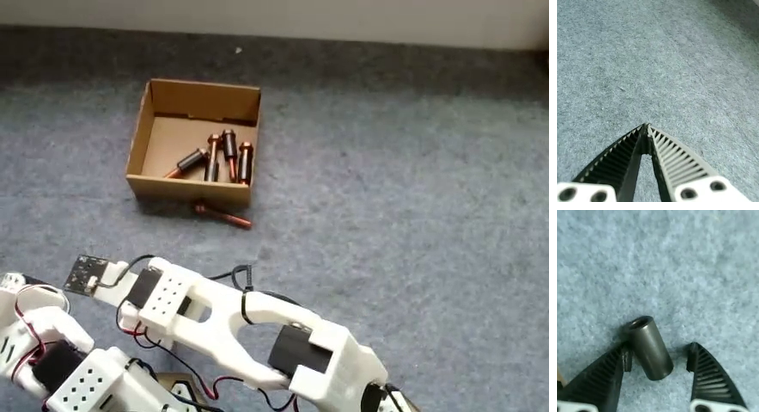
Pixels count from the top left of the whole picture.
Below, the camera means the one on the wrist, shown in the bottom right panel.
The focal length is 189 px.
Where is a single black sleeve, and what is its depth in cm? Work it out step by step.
Pixel: (647, 347)
Edges: (636, 319), (662, 378)
Size in pixels = √((662 − 636)² + (378 − 319)²) = 64 px
Actual size ≈ 3.7 cm
Depth = focal length × actual size ÷ size in pixels = 189 × 3.7 ÷ 64 = 10.9 cm
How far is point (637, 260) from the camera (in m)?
0.101
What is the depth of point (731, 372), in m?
0.124
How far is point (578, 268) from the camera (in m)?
0.102
